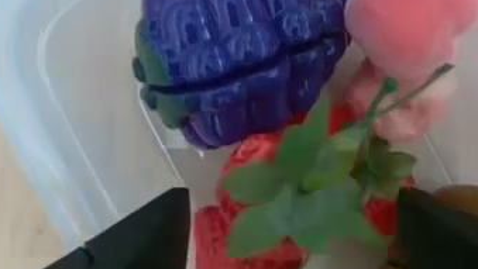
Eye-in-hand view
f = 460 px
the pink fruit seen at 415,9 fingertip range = 6 cm
